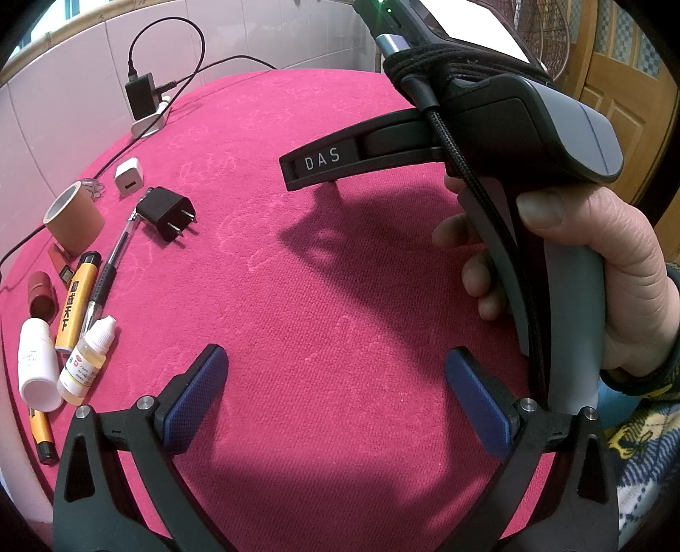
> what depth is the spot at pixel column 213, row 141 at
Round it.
About 0.23m.
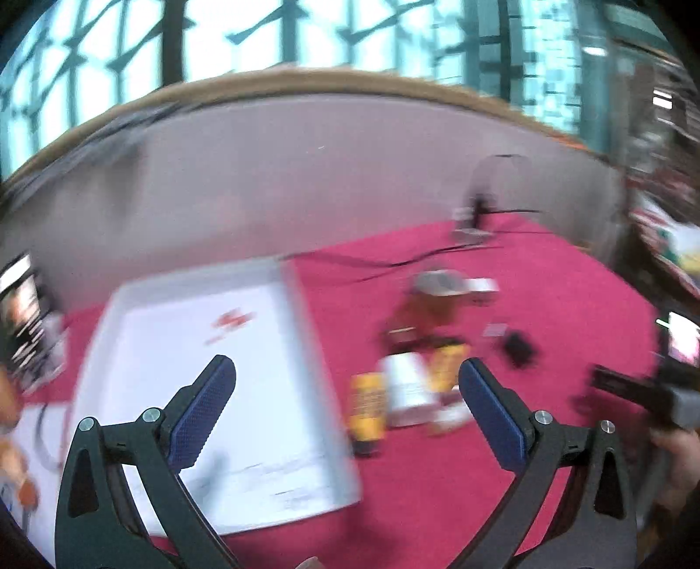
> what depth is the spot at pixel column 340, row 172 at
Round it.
About 0.39m.
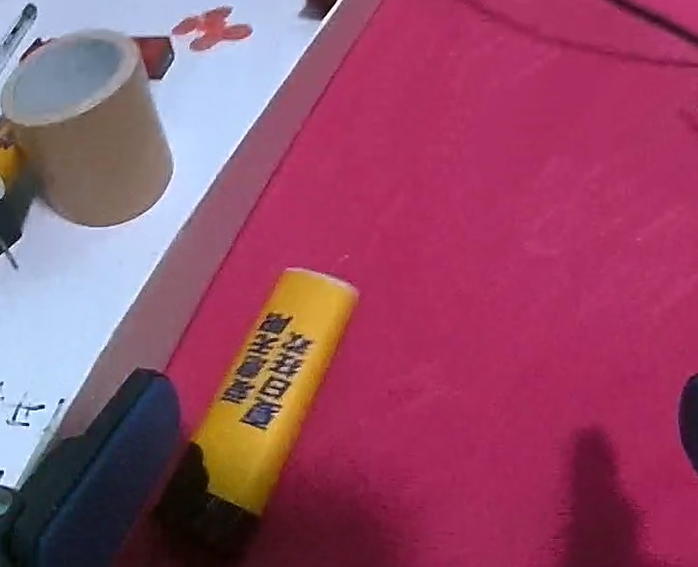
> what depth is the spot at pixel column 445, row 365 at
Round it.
About 0.16m.
